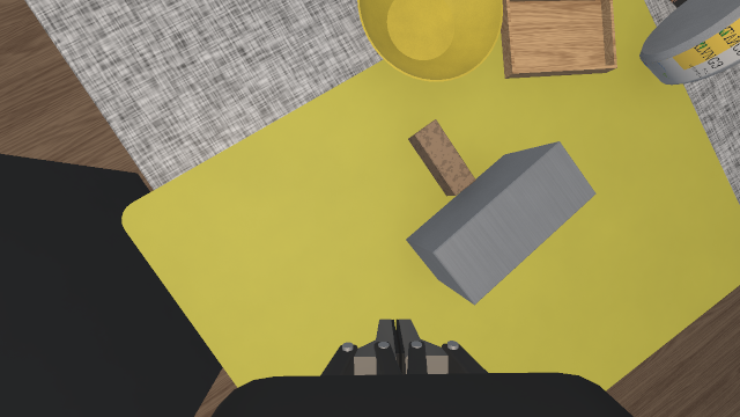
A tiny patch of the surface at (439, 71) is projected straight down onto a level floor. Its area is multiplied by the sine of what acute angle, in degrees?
44

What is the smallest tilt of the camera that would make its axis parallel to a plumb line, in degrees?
9

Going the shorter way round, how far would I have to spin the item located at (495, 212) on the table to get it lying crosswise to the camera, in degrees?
39

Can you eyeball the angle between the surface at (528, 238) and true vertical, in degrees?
90

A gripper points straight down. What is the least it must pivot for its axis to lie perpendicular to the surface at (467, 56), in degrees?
46

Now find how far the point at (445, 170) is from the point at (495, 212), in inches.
2.2

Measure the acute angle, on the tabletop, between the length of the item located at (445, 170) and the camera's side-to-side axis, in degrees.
54

